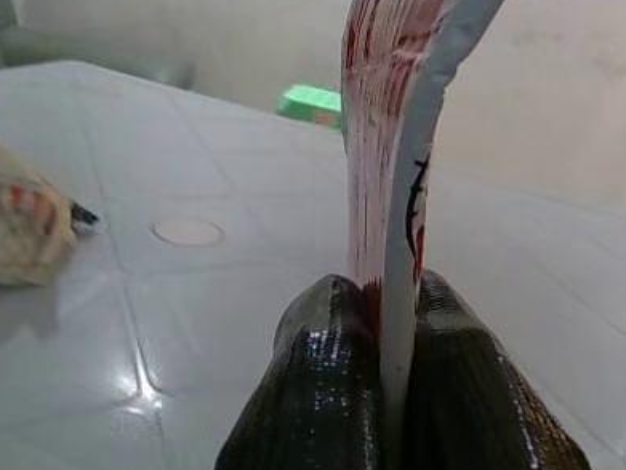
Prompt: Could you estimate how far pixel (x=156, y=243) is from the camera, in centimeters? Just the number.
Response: 42.5

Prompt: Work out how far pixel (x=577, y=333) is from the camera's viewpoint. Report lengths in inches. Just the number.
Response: 17.0

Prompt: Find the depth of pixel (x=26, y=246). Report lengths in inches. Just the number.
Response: 13.1

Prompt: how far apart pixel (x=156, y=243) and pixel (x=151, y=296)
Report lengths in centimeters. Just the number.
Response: 7.3

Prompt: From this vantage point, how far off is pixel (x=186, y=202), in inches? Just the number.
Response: 19.9

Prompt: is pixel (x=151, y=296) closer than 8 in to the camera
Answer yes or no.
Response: no

